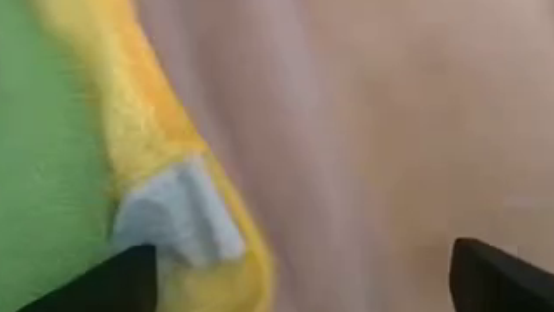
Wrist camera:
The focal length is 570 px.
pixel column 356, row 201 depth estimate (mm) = 117
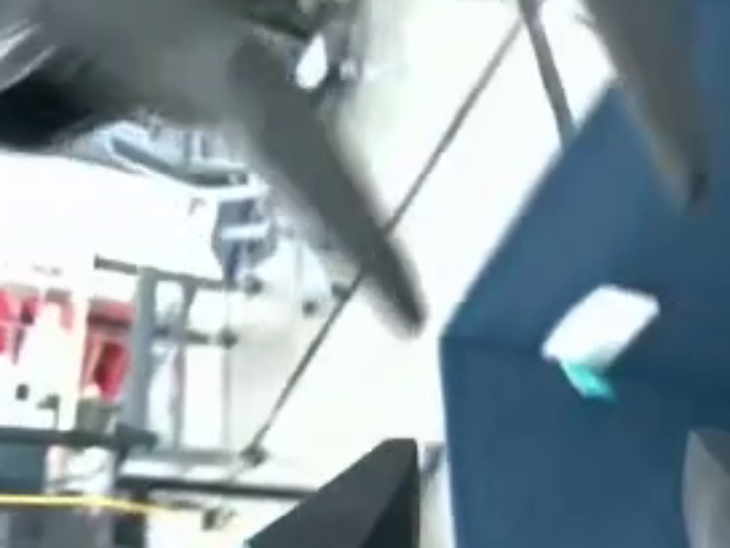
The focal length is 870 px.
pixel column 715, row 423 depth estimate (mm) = 401
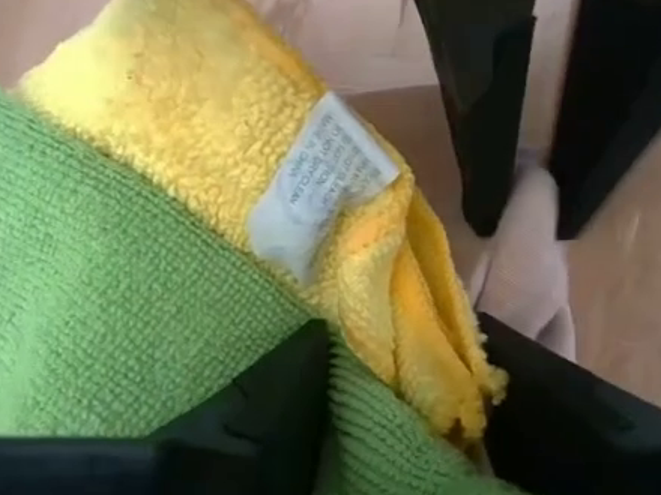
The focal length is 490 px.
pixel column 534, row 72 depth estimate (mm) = 124
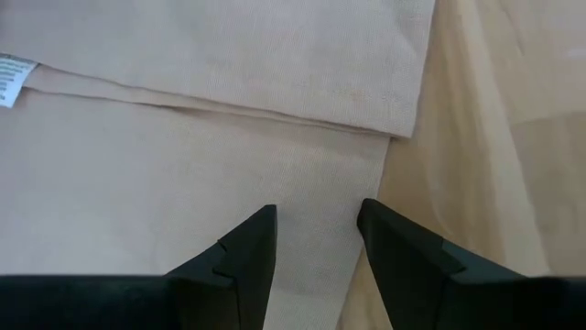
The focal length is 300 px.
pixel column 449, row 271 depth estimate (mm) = 61
